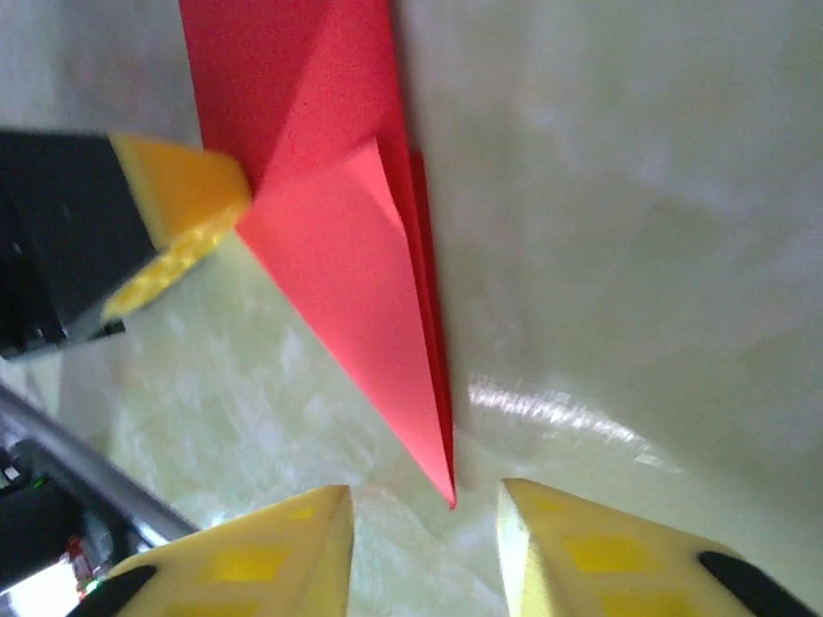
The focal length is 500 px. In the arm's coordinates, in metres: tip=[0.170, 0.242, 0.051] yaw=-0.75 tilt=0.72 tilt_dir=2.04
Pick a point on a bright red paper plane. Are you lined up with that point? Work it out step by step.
Bright red paper plane: pixel (296, 76)
Where the gripper would land if lowered vertically: (529, 427)
Error right in the image ≈ -0.072 m
Error up in the image ≈ 0.092 m
Image right, in the arm's axes = (cos(yaw), sin(yaw)) = (cos(-0.75), sin(-0.75)) = (0.732, -0.682)
Image up, in the arm's axes = (-sin(yaw), cos(yaw)) = (0.682, 0.732)
Move = error right × image right + error up × image up = -0.072 × (0.732, -0.682) + 0.092 × (0.682, 0.732) = (0.010, 0.116) m
Target = tip + move = (0.170, 0.242) + (0.010, 0.116) = (0.180, 0.358) m
Distance to move = √(0.010² + 0.116²) = 0.116 m
Lined up (within 0.02 m)? 0.116 ≥ 0.02, so no
